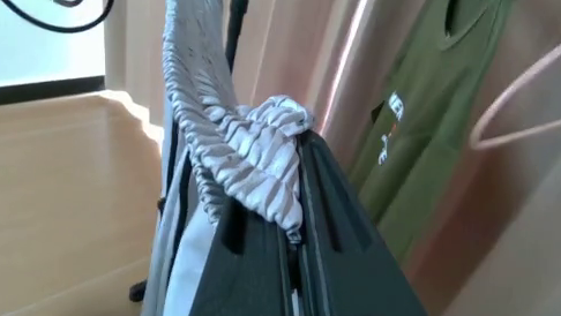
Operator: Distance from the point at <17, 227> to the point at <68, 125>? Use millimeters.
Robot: I get 565 millimeters.
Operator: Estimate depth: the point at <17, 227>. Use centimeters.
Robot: The camera is 108.6 centimeters from the point at <17, 227>.
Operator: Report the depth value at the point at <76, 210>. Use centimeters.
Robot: 117.9 centimeters, roughly.
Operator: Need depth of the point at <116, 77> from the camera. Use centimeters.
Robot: Roughly 148.2 centimeters.
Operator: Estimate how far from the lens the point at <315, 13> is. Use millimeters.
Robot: Somewhere near 657 millimeters.
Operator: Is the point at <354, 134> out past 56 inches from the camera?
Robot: No
